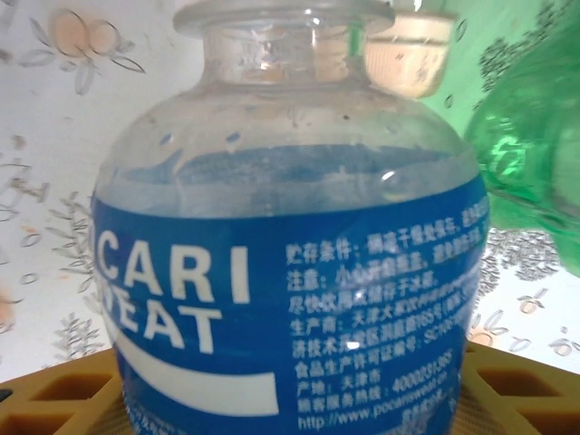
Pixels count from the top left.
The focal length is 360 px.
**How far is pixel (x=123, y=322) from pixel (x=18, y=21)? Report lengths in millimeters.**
107

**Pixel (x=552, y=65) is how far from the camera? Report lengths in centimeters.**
7.1

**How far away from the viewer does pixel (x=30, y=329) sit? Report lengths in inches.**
5.4

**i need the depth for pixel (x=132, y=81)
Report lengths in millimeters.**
112

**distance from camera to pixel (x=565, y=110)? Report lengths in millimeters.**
67

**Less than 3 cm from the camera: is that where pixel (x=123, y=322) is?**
no

